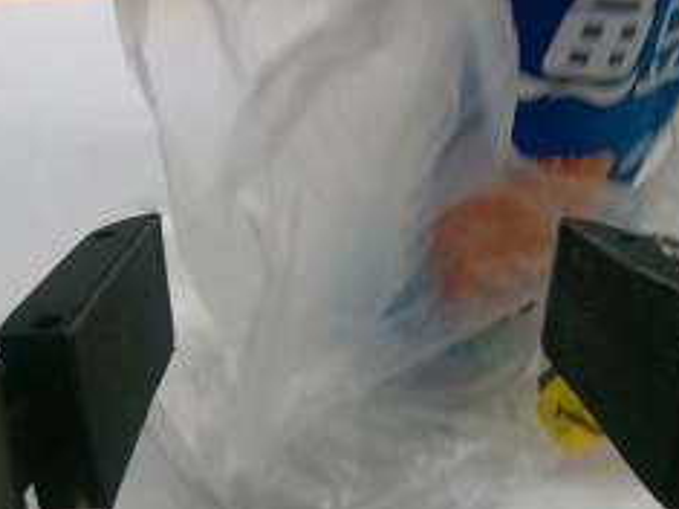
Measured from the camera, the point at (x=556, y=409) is 9.1 inches away.
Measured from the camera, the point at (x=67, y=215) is 11.2 inches away.
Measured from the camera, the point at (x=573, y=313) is 4.2 inches away.
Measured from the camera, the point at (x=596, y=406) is 3.9 inches away.
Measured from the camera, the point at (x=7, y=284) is 9.9 inches away.
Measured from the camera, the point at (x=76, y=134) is 12.8 inches away.
